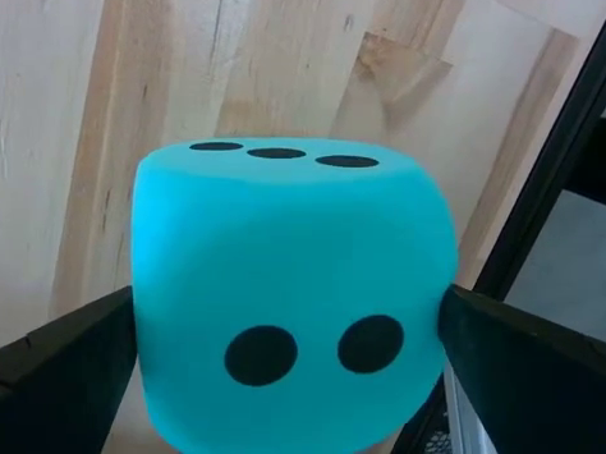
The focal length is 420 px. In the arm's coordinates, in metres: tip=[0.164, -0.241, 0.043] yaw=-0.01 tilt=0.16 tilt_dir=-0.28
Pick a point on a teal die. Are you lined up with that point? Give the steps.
Teal die: at (288, 328)
Where the gripper would land: (292, 299)
Gap right in the image ≈ -0.005 m
Gap up in the image ≈ 0.002 m
Image right, in the arm's axes = (cos(yaw), sin(yaw)) = (cos(-0.01), sin(-0.01)) = (1.000, -0.010)
Image up, in the arm's axes = (-sin(yaw), cos(yaw)) = (0.010, 1.000)
Move = gap right * image right + gap up * image up = -0.005 * (1.000, -0.010) + 0.002 * (0.010, 1.000) = (-0.005, 0.002) m
Goal = tip + move = (0.164, -0.241) + (-0.005, 0.002) = (0.159, -0.239) m
Distance to move = sqrt((-0.005)^2 + 0.002^2) = 0.005 m
Lined up (within 0.02 m)? 0.005 < 0.02, so yes
